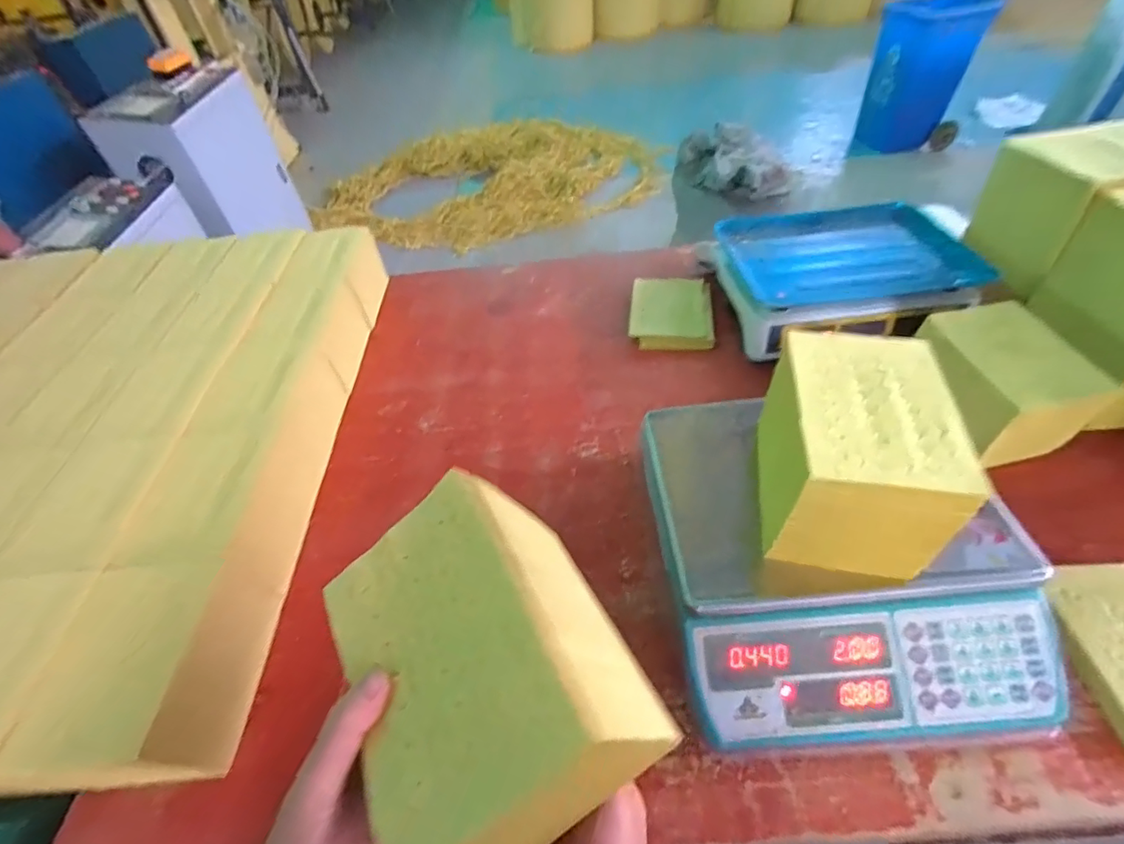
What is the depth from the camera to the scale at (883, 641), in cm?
48.7
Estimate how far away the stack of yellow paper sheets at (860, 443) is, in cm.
42.7
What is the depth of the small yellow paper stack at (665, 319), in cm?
82.7
